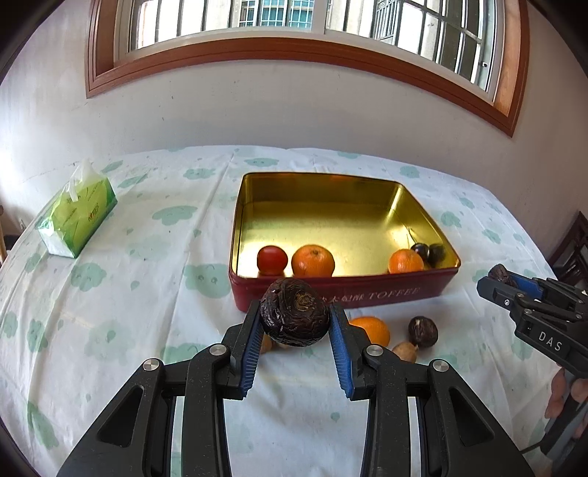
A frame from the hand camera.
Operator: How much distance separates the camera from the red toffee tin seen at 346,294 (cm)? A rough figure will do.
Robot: Approximately 19 centimetres.
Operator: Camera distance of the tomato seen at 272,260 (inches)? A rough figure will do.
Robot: Approximately 8 inches.
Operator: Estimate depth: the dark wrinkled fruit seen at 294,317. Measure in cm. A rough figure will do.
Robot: Approximately 10 centimetres.
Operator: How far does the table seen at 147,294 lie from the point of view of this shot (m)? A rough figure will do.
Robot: Approximately 0.19 metres.
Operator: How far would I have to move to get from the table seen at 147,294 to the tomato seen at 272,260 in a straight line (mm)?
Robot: Approximately 137 millimetres.
